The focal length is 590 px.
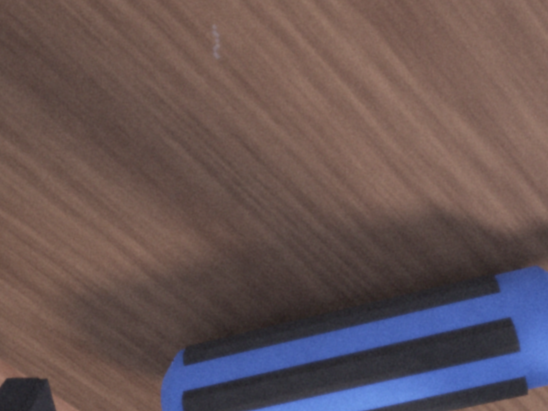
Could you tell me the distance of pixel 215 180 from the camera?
0.091 m

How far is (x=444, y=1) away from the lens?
0.078 metres

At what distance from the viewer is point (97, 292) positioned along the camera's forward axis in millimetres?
101

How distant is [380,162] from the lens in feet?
0.289

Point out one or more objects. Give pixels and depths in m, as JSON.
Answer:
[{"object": "screwdriver", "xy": [391, 360], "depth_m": 0.083}]

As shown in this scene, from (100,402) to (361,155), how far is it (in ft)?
0.222

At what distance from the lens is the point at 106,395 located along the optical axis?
11.1 centimetres

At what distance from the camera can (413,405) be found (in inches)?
3.33

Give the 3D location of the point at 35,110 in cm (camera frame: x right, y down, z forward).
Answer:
(-3.4, -1.3, 8.7)

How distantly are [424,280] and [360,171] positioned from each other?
0.023 m

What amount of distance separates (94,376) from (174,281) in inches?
1.04

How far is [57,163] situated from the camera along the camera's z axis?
9.1 centimetres

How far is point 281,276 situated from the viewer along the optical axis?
0.098 meters

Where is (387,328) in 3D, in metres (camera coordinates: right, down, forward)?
(0.017, 0.018, 0.086)

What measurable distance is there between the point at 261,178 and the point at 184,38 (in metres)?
0.023
